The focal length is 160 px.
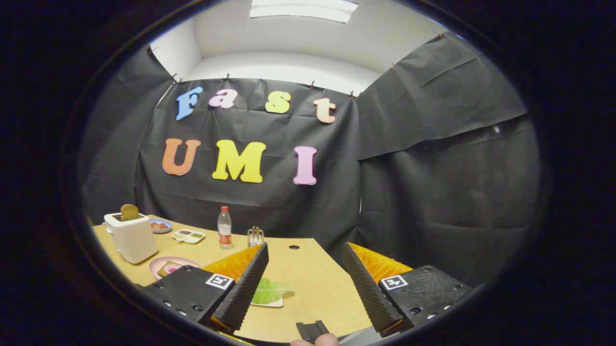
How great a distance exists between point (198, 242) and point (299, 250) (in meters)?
0.51

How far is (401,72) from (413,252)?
1.25m

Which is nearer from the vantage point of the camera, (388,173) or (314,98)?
(388,173)

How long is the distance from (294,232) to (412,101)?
4.154 feet

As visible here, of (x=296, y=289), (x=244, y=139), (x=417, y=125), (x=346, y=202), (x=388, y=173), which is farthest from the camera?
(x=346, y=202)

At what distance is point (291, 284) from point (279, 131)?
1.09m

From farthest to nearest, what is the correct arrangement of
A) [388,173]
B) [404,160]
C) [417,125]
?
[388,173], [404,160], [417,125]

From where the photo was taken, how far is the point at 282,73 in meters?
1.16

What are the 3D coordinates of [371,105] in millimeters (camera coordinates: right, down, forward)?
(474, -641, 1071)

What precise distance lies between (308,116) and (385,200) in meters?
0.93

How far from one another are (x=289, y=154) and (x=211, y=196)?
0.66 m

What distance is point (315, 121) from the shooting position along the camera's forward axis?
1187mm

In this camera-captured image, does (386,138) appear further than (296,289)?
Yes

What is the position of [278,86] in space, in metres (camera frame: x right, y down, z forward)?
(-0.299, -0.889, 1.123)

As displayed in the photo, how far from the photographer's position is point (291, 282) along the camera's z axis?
1.229ft

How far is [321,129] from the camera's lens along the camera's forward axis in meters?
1.19

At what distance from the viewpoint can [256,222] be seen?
0.96 metres

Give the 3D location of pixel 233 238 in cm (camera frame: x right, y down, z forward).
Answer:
(-44.1, 40.7, 71.4)

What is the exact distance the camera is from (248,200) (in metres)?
0.97

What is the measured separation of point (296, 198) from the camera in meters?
1.08

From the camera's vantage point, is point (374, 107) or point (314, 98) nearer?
point (374, 107)

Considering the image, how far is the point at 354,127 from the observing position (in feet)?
4.05

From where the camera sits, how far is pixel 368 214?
39.71 inches
